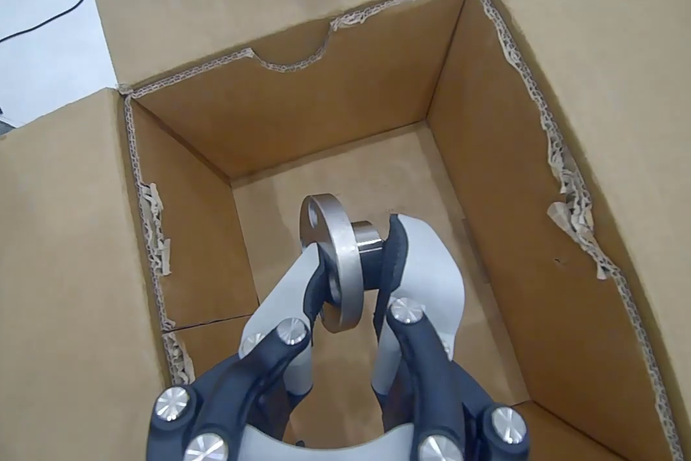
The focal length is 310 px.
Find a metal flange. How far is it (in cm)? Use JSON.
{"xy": [337, 266], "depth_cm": 11.1}
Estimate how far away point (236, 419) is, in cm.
6.4
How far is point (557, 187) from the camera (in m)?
0.161
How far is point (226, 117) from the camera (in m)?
0.230
